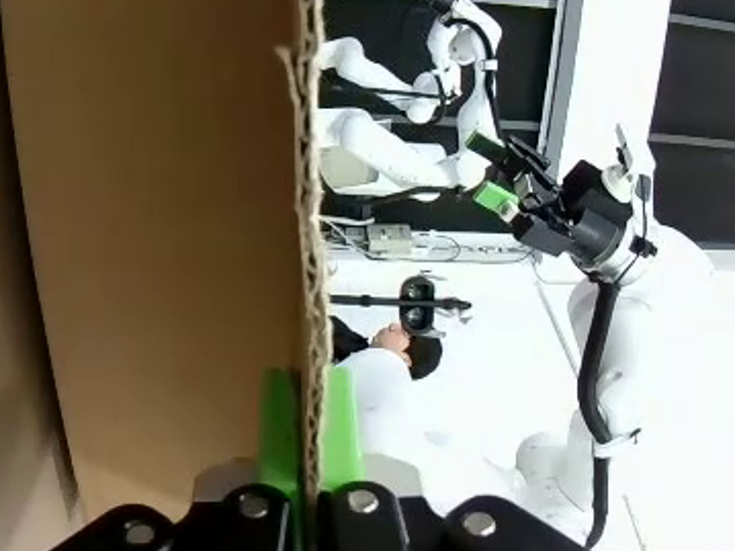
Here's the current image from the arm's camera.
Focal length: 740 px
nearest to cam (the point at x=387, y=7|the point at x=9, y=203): The point at x=9, y=203.
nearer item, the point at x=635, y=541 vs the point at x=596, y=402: The point at x=596, y=402.
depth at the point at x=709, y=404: 4.23 m.
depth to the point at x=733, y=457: 3.84 m.
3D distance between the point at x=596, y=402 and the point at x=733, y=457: 3.67 m.
